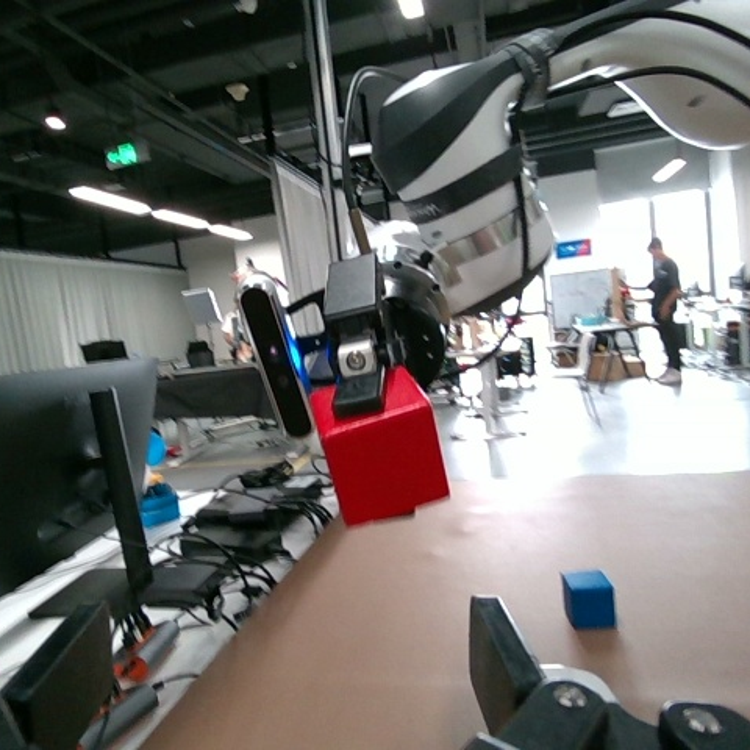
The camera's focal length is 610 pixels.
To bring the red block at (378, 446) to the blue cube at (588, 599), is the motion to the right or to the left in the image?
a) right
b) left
a

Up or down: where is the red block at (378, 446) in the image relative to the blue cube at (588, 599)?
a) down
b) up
b

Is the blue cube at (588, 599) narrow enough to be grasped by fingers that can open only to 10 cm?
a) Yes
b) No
a

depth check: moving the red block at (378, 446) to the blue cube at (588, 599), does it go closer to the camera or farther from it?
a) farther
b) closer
a

